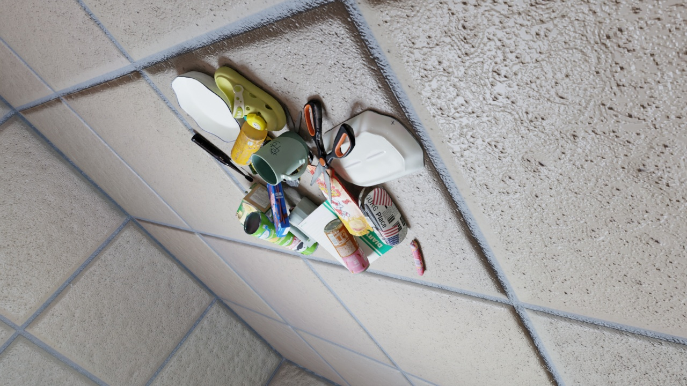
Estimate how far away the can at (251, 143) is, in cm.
116.0
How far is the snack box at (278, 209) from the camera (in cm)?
132.6
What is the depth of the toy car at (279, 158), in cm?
121.6
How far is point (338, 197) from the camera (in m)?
1.10
